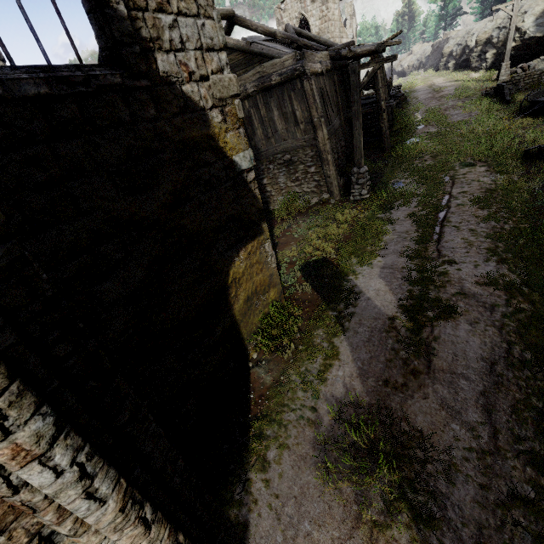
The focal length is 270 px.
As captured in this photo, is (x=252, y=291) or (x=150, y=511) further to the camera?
(x=252, y=291)

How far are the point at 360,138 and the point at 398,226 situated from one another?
4041 millimetres

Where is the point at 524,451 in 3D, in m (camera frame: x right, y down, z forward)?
(3.60, 2.56, 3.87)

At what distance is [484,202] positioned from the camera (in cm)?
890

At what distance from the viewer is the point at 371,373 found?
5.41 m

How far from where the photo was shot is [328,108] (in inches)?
497

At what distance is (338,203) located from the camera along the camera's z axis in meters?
11.9

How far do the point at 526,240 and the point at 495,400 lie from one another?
499 cm

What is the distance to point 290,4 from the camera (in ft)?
86.3

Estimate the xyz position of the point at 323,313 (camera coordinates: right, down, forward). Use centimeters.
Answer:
(135, 108, 714)

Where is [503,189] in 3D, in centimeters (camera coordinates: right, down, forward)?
(788, -282, 925)

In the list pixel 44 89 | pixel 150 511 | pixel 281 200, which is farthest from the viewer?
pixel 281 200

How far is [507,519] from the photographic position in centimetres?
348

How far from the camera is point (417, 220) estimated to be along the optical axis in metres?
9.08

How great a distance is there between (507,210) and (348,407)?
7.82 meters

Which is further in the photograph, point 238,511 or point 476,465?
point 238,511

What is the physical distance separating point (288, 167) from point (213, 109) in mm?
8026

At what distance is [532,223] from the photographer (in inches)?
305

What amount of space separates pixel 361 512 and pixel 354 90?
11.8 meters

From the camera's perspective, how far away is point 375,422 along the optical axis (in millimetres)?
4754

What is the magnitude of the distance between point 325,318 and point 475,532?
4.27m

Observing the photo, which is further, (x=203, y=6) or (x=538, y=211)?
(x=538, y=211)

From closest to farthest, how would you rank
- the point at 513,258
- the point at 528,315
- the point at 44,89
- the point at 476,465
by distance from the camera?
1. the point at 44,89
2. the point at 476,465
3. the point at 528,315
4. the point at 513,258
